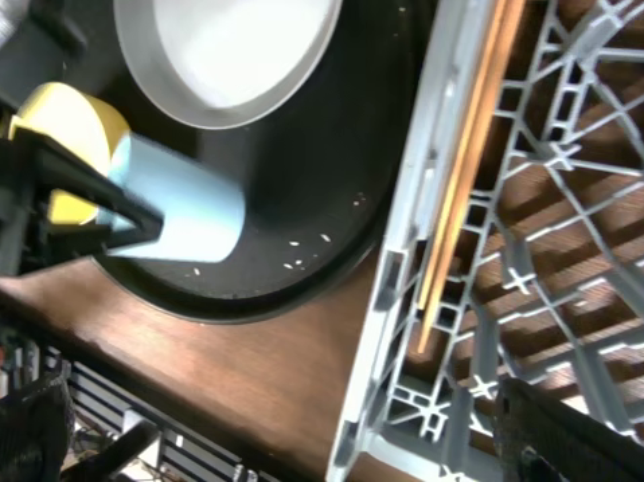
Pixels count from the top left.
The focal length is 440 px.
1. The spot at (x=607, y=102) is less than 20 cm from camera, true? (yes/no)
No
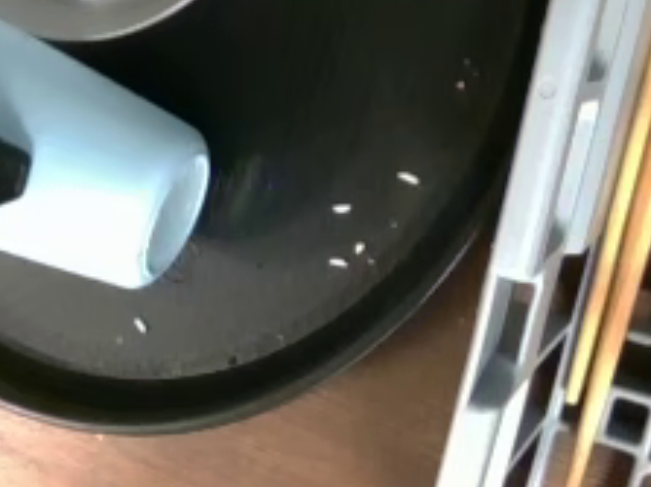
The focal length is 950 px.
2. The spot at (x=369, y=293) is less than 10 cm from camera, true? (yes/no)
No
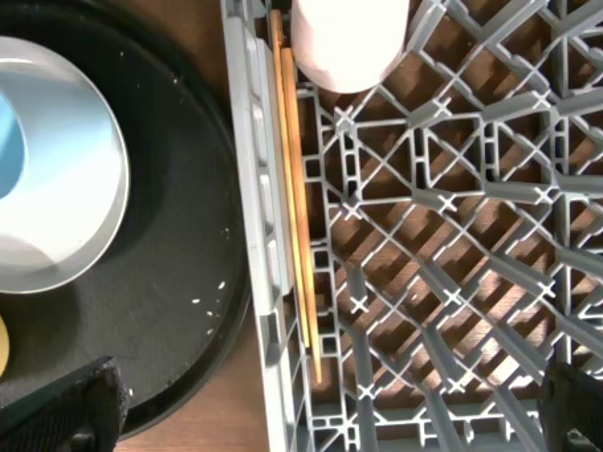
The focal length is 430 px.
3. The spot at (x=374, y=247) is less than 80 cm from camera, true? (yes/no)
Yes
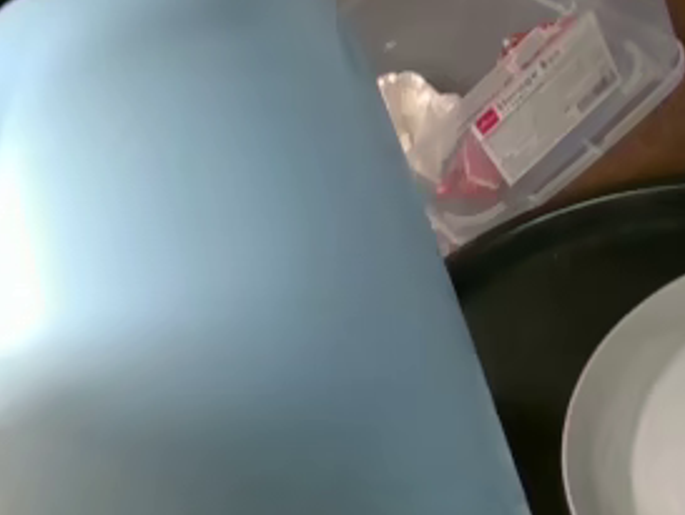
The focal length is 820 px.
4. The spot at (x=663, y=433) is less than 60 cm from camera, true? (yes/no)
Yes
